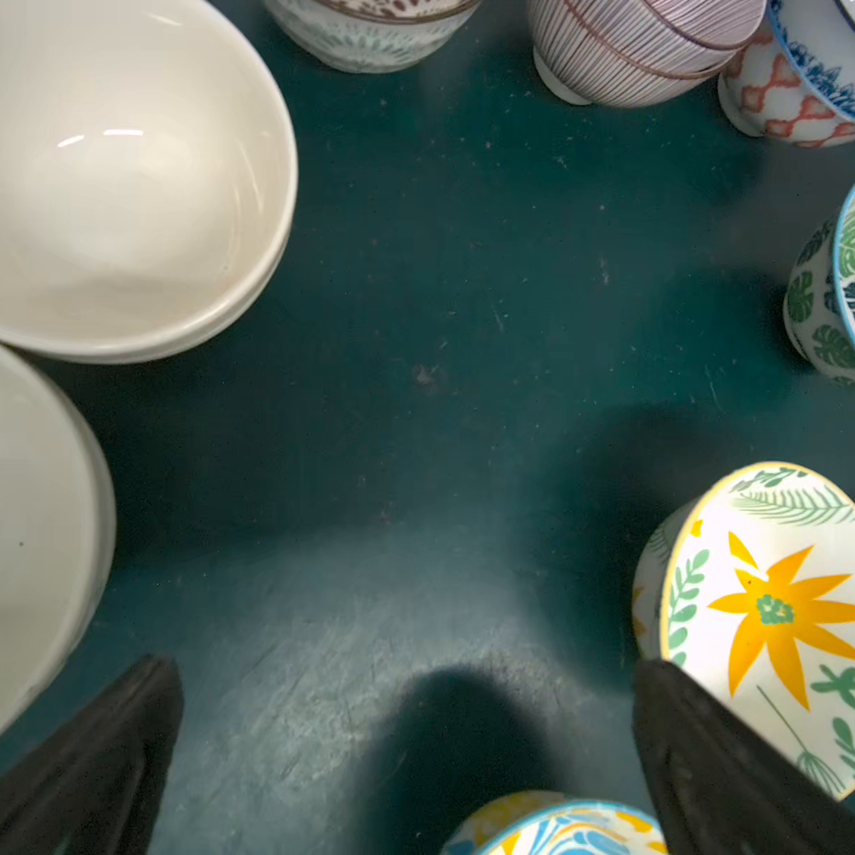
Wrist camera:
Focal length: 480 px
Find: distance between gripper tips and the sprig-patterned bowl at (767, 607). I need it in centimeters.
The gap is 22.3 centimeters.
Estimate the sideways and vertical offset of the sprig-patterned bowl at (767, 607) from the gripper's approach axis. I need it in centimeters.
Shift 17.4 centimeters to the right and 9.2 centimeters down.
